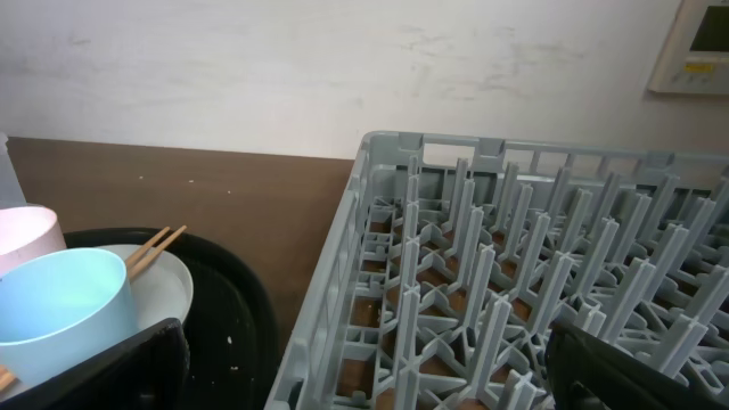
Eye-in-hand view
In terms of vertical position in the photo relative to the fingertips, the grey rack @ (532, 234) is further up.
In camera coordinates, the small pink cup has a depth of 27.5 centimeters.
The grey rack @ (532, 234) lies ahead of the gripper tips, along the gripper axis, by 20.0 centimeters.
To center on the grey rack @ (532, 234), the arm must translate right.
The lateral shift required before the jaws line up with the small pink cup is 24.9 centimeters left.
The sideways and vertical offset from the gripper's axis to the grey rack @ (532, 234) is 14.2 centimeters right and 8.0 centimeters down.
